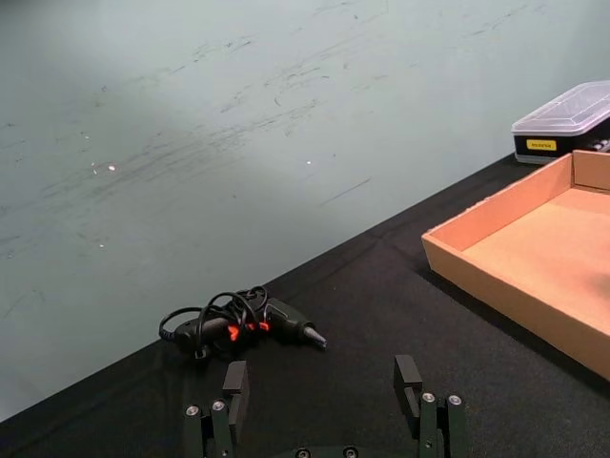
(1) Could you estimate how far the surface at (269, 428) is from the camera? Use a full sentence.
Solution: In this image, the depth of the surface at (269, 428) is roughly 27.6 cm.
(2) Taking depth into account, what's the distance between the surface at (269, 428) and the surface at (509, 207)? Use a full sentence.
Solution: The vector from the surface at (269, 428) to the surface at (509, 207) has a length of 30.7 cm.
(3) distance from the surface at (231, 414) to the surface at (494, 298)? Use a full sentence.
Solution: The surface at (231, 414) and the surface at (494, 298) sit about 23.1 cm from each other.
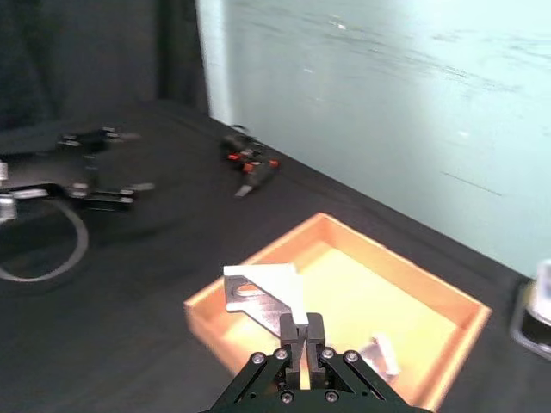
(4) Could you estimate how far the surface at (526, 158) is from the camera? Use a full sentence.
Solution: In this image, the depth of the surface at (526, 158) is roughly 58.9 cm.
(5) Taking depth into account, what's the distance between the surface at (435, 34) and the surface at (266, 129)? Use a full sentence.
Solution: The vector from the surface at (435, 34) to the surface at (266, 129) has a length of 55.8 cm.
(6) distance from the surface at (526, 158) to the surface at (62, 144)? Use a full sentence.
Solution: The surface at (526, 158) and the surface at (62, 144) sit about 70.3 cm from each other.
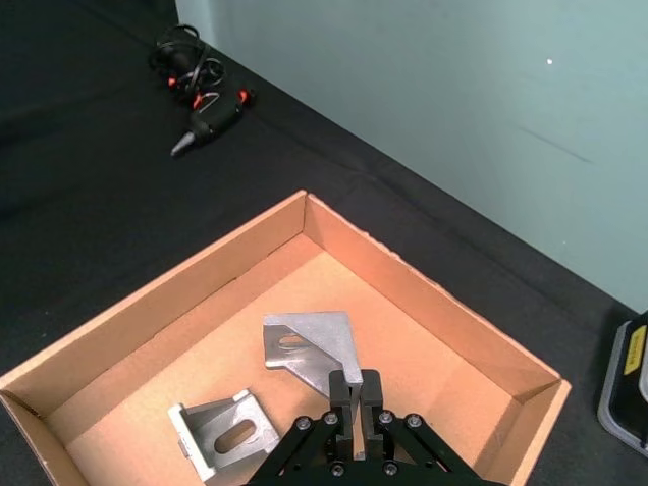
(7) Could you estimate how far the surface at (447, 252) is from the camera? Use a full sentence.
Solution: In this image, the depth of the surface at (447, 252) is roughly 31.9 cm.
(8) Taking depth into account, what's the distance between the surface at (457, 205) and the surface at (207, 29)? Use a full sentence.
Solution: The vector from the surface at (457, 205) to the surface at (207, 29) has a length of 84.2 cm.
(9) distance from the surface at (139, 70) to the surface at (200, 244)? Use a full sentence.
Solution: The surface at (139, 70) and the surface at (200, 244) sit about 26.4 cm from each other.
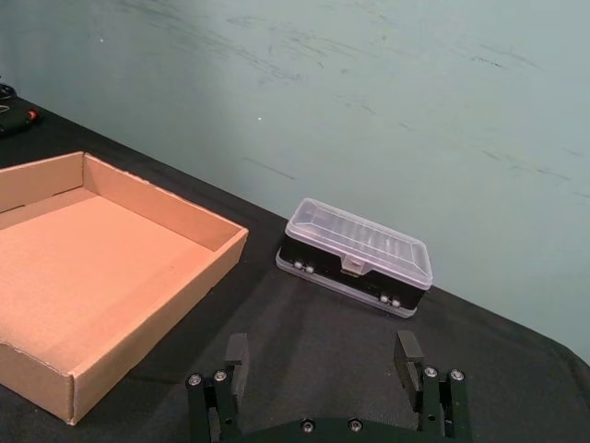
(10) Could you estimate how far the surface at (109, 31) is from the camera? Use a full sentence.
Solution: In this image, the depth of the surface at (109, 31) is roughly 77.5 cm.
(11) Taking depth into account, what's the distance between the surface at (539, 354) and the surface at (553, 386)? Use a full sentence.
Solution: The vector from the surface at (539, 354) to the surface at (553, 386) has a length of 4.3 cm.
(12) distance from the surface at (109, 31) to the surface at (290, 311)? Use a full sentence.
Solution: The surface at (109, 31) and the surface at (290, 311) sit about 77.2 cm from each other.
